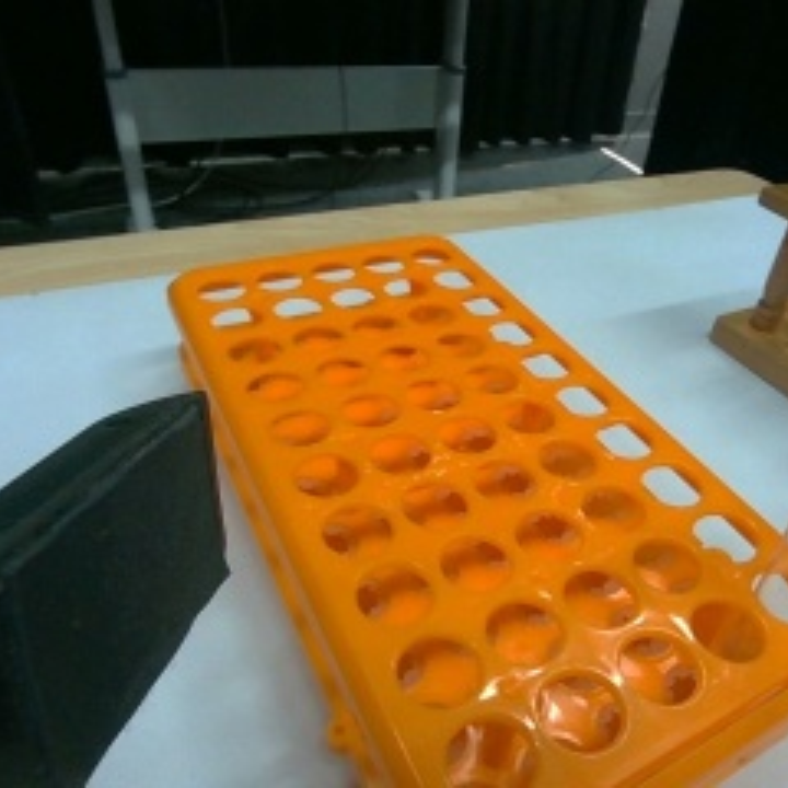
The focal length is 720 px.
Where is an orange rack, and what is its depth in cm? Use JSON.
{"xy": [461, 494], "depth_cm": 20.1}
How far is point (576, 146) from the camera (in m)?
2.647
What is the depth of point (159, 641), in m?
0.074
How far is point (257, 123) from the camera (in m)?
1.629
